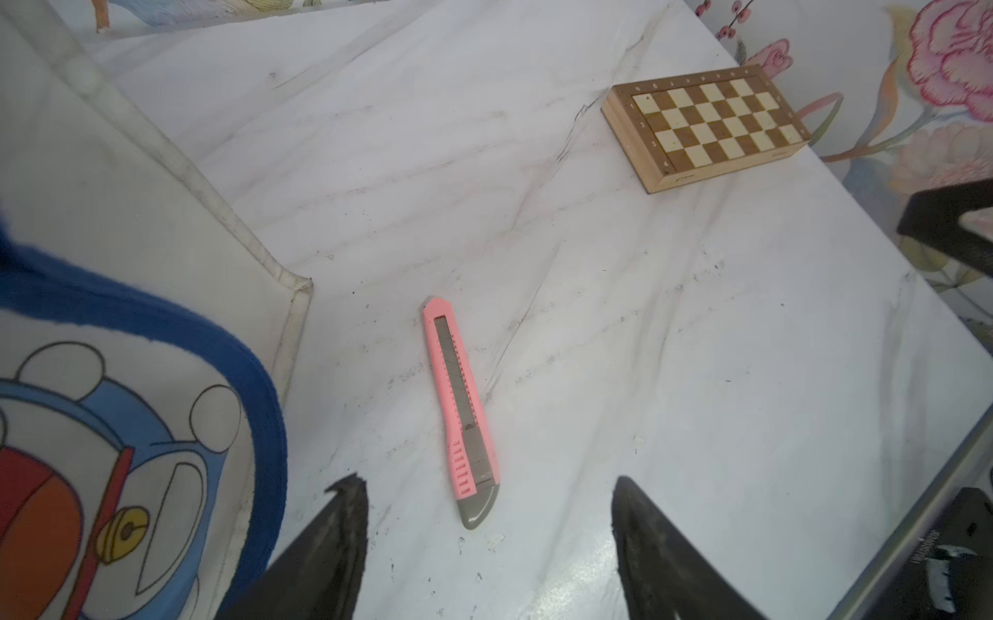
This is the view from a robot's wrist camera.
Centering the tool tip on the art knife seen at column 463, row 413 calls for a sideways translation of 0.022 m to the left.
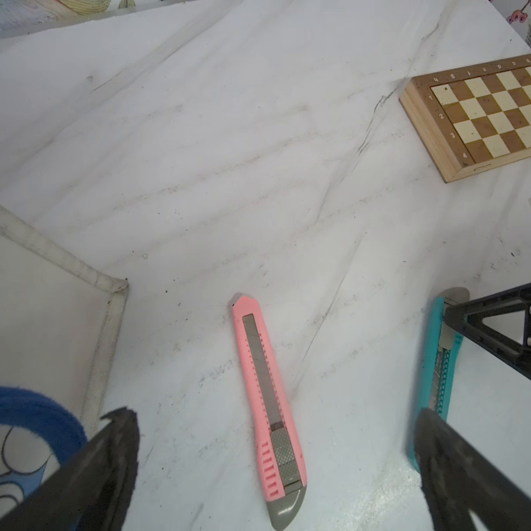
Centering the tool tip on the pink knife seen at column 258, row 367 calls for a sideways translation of 0.016 m to the left.
